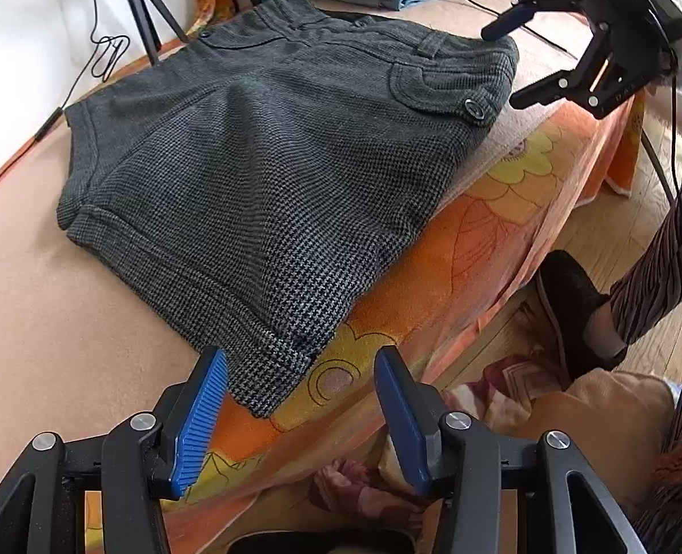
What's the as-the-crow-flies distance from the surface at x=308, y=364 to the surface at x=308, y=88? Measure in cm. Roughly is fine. ~23 cm
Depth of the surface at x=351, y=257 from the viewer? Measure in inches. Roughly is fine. ~7 in
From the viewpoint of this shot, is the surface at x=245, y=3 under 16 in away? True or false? False
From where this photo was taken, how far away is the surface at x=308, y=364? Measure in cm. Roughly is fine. ~14 cm
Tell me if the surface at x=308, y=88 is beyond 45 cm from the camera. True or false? False
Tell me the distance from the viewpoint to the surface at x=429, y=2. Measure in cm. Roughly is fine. ~43 cm
